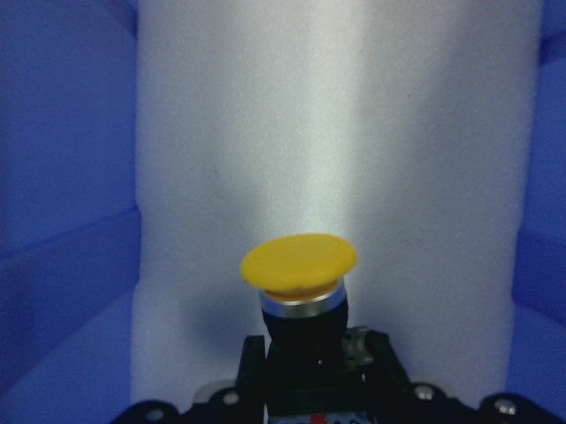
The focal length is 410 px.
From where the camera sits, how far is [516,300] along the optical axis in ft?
0.630

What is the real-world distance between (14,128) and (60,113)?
0.022 m

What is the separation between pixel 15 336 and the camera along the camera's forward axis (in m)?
0.106

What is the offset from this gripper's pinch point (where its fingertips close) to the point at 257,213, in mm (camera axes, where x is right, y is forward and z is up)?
(-24, 29, 57)

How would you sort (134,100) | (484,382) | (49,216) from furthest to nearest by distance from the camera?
(484,382) → (134,100) → (49,216)

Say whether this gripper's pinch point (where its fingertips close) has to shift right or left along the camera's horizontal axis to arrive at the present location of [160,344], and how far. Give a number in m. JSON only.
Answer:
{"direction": "left", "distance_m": 0.070}

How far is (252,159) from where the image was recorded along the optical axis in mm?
186

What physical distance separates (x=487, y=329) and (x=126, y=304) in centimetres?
16.9

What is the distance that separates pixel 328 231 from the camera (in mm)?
191

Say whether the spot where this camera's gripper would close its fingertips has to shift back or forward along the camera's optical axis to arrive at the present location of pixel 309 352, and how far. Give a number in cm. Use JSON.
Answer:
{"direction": "back", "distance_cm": 1.9}

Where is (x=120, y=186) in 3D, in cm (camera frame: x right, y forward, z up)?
(-6.7, 16.9, 1.0)

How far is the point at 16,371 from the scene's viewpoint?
10.7 cm

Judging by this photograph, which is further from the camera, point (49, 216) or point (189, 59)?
point (189, 59)

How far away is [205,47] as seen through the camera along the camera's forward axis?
0.590ft

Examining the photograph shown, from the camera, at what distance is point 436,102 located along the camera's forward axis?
0.186 meters

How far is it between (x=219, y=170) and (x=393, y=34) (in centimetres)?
9.9

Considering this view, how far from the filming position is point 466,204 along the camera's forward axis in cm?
19.1

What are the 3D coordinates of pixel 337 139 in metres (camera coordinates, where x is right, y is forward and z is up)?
(0.024, 0.187, 0.033)

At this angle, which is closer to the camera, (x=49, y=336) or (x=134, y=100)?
(x=49, y=336)

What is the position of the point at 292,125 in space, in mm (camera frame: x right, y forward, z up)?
(3, 186, 39)

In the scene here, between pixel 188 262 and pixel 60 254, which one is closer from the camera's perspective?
pixel 60 254

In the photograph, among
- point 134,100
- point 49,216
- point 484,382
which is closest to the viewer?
point 49,216

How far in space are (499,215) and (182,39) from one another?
0.539 ft

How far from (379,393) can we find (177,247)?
10.7cm

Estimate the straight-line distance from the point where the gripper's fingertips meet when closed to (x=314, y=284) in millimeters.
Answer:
39

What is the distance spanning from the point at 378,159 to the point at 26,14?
14.0cm

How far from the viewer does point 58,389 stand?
5.17 inches
